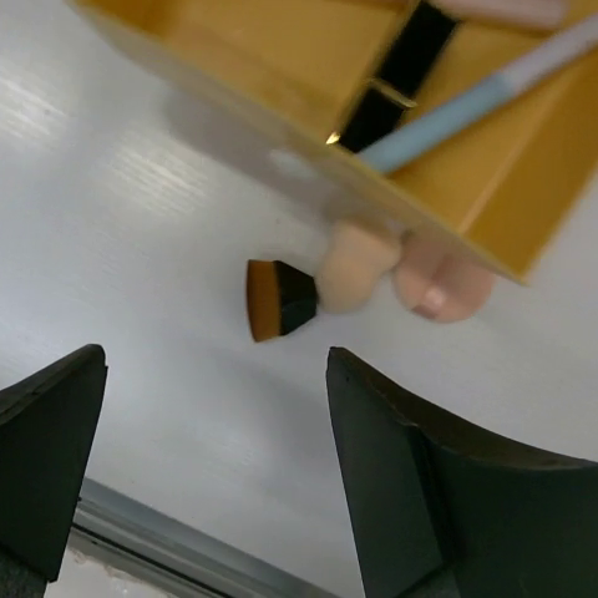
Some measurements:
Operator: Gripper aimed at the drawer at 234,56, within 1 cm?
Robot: No.
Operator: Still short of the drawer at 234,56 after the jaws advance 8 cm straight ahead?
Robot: Yes.
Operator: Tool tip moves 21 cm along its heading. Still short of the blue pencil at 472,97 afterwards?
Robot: No.
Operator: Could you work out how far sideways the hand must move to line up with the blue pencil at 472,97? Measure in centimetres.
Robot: 9.9 right
